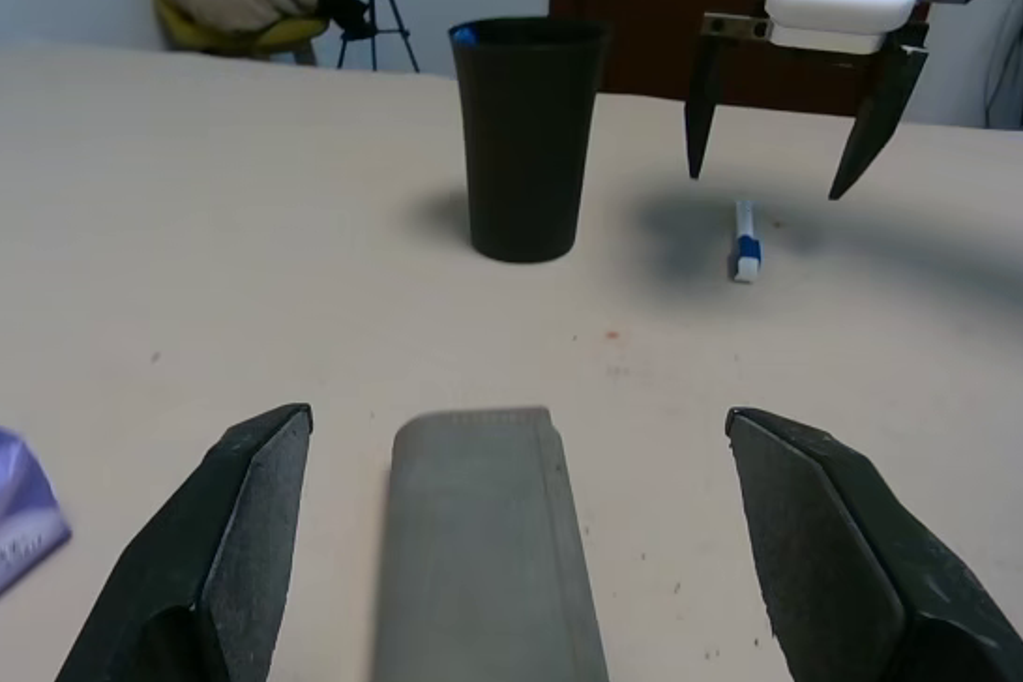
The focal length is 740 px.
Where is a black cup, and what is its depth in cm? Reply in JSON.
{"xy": [531, 74], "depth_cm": 33.6}
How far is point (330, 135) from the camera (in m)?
0.599
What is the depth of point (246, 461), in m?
0.098
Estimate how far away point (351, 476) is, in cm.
26.6
